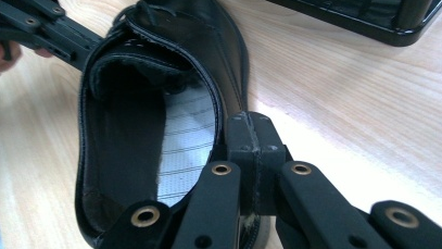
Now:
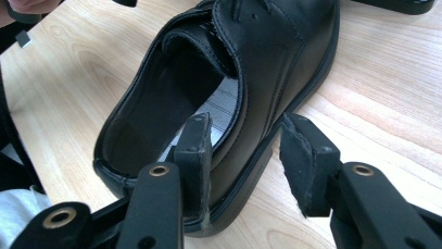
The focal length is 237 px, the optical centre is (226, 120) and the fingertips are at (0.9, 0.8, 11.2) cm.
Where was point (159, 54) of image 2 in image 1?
[92, 105]
